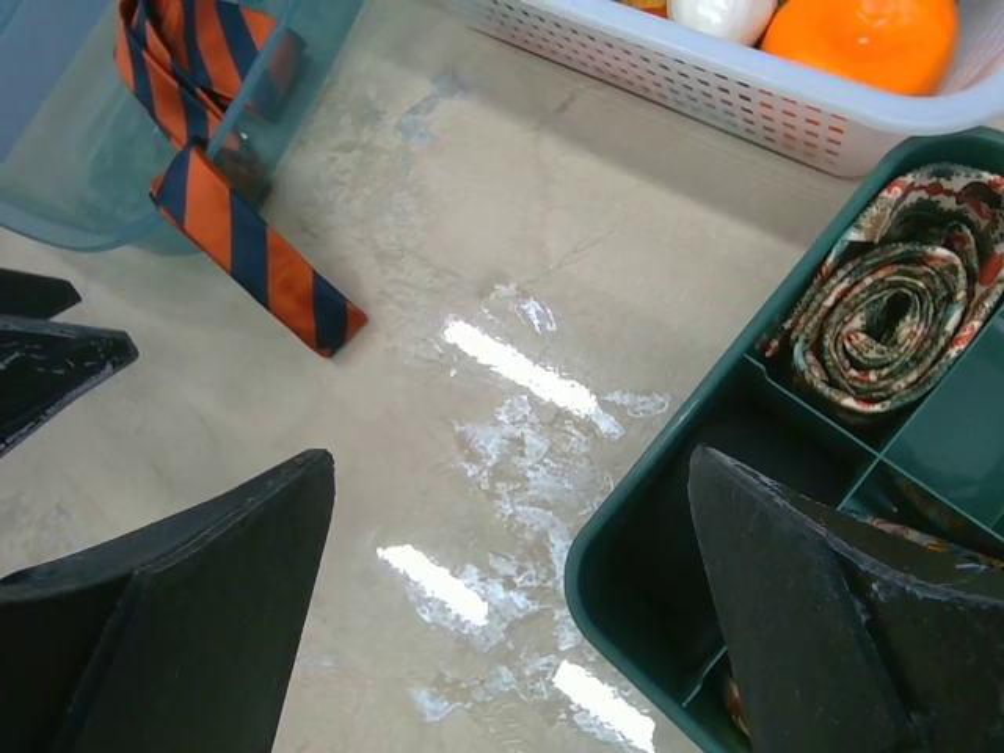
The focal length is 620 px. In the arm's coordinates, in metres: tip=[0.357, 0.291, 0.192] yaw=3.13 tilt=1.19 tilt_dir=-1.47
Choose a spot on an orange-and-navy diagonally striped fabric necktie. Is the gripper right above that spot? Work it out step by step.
Orange-and-navy diagonally striped fabric necktie: pixel (185, 54)
Spot straight below the gripper: (609, 520)
Offset right in the image: about -0.271 m
Offset up in the image: about 0.318 m
Image right, in the arm's axes = (cos(yaw), sin(yaw)) = (cos(3.13), sin(3.13)) = (-1.000, 0.012)
Image up, in the arm's axes = (-sin(yaw), cos(yaw)) = (-0.012, -1.000)
Move = offset right * image right + offset up * image up = -0.271 * (-1.000, 0.012) + 0.318 * (-0.012, -1.000) = (0.267, -0.321) m
Target = tip + move = (0.357, 0.291) + (0.267, -0.321) = (0.624, -0.030) m
Distance to move = sqrt(0.267^2 + (-0.321)^2) = 0.418 m
Lined up (within 0.02 m)? 0.418 >= 0.02, so no
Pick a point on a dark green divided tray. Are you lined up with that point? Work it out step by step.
Dark green divided tray: pixel (636, 592)
Spot straight below the gripper: (609, 520)
Offset right in the image: about 0.015 m
Offset up in the image: about -0.034 m
Image right, in the arm's axes = (cos(yaw), sin(yaw)) = (cos(3.13), sin(3.13)) = (-1.000, 0.012)
Image up, in the arm's axes = (-sin(yaw), cos(yaw)) = (-0.012, -1.000)
Move = offset right * image right + offset up * image up = 0.015 * (-1.000, 0.012) + (-0.034) * (-0.012, -1.000) = (-0.015, 0.034) m
Target = tip + move = (0.357, 0.291) + (-0.015, 0.034) = (0.342, 0.325) m
Distance to move = sqrt((-0.015)^2 + 0.034^2) = 0.037 m
Lined up (within 0.02 m)? 0.037 >= 0.02, so no
